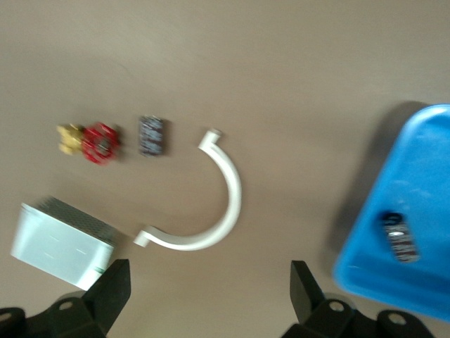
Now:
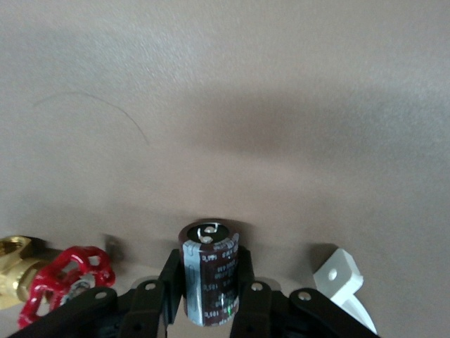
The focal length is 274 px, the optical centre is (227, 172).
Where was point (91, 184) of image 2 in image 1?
[108, 99]
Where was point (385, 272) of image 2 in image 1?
[234, 140]
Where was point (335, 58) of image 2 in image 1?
[204, 46]
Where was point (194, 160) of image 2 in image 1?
[151, 88]
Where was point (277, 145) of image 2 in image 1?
[185, 81]
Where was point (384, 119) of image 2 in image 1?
[225, 70]
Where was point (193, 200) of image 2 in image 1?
[151, 106]
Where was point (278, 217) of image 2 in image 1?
[187, 114]
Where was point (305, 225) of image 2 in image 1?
[199, 118]
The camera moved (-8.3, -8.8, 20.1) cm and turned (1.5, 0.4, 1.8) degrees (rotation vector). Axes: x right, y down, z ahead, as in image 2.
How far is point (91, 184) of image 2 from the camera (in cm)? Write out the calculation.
Match in image 1: (108, 99)
Lens distortion: small
Without the rotation = (108, 99) rotated by (-1.5, -0.4, -1.8) degrees = (104, 110)
Parallax in y = 110 - 184 = -74 px
Pixels from centre = 110 - 172 = -62 px
Depth = (focal length * move down - pixels from centre * move ahead) / parallax = (274 * (-8.8) - (-62) * 20.1) / (-74) = (-2411.2 - (-1246.2)) / (-74) = -1165 / (-74) = 15.7 cm
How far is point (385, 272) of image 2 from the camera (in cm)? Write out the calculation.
Match in image 1: (234, 140)
Lens distortion: small
Without the rotation = (234, 140) rotated by (-1.5, -0.4, -1.8) degrees = (231, 147)
Parallax in x = 231 - 385 = -154 px
Pixels from centre = 231 - 227 = 4 px
Depth = (focal length * move right - pixels from centre * move ahead) / parallax = (274 * (-8.3) - 4 * 20.1) / (-154) = (-2274.2 - 80.4) / (-154) = -2354.6 / (-154) = 15.3 cm
